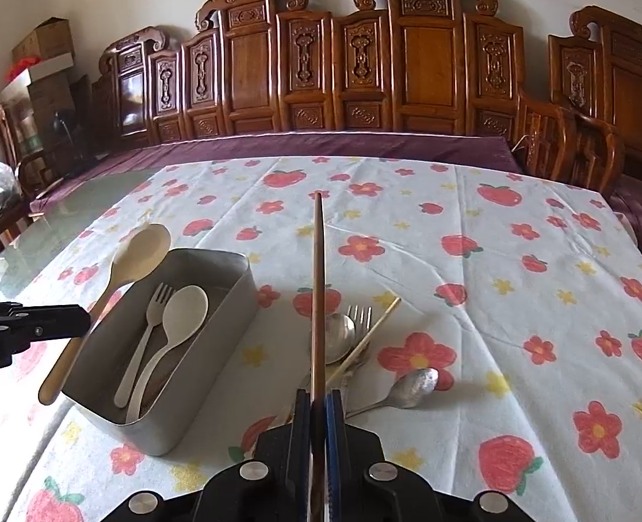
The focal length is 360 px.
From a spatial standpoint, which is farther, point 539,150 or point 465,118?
point 465,118

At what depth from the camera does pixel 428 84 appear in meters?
1.133

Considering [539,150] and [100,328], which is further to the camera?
[539,150]

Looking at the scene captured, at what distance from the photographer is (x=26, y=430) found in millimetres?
250

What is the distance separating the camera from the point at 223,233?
505mm

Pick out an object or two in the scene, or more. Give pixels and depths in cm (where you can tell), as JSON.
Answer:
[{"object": "tray", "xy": [233, 301], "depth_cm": 31.5}, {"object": "long dark brown chopstick", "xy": [318, 284]}]

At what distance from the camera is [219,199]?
2.000 ft

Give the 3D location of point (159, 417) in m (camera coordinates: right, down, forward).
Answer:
(-0.119, 0.110, 0.220)

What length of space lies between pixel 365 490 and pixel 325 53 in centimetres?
142.2

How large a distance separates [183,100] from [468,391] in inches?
65.46

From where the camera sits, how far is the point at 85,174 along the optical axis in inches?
56.35

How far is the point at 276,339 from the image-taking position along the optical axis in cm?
33.0

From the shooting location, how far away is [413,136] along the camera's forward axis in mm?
1148

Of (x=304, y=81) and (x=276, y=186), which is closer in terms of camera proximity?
(x=276, y=186)

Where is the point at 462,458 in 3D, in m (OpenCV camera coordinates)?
(0.106, 0.141, 0.214)

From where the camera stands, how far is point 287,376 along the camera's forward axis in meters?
0.295

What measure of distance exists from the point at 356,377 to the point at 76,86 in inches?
91.25

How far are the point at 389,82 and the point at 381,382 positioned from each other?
46.94 inches
